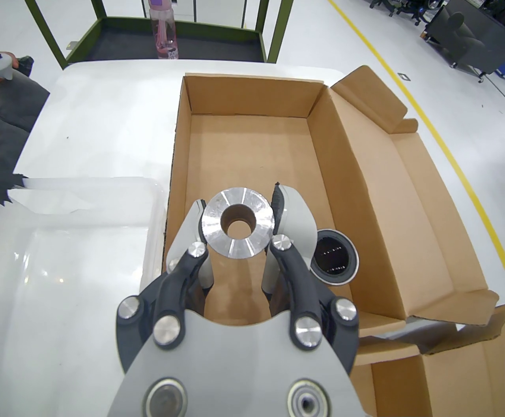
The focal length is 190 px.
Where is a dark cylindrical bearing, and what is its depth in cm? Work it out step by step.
Position in the image: (335, 260)
Edges: (330, 284), (341, 233)
Span in pixels = sqrt((341 - 330)^2 + (284 - 233)^2) = 52 px
Physical span: about 5.0 cm
Depth = focal length * physical span / span in pixels = 190 * 5.0 / 52 = 18.3 cm
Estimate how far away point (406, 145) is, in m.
0.366
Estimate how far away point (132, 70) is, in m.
0.354
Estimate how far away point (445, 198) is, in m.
0.320
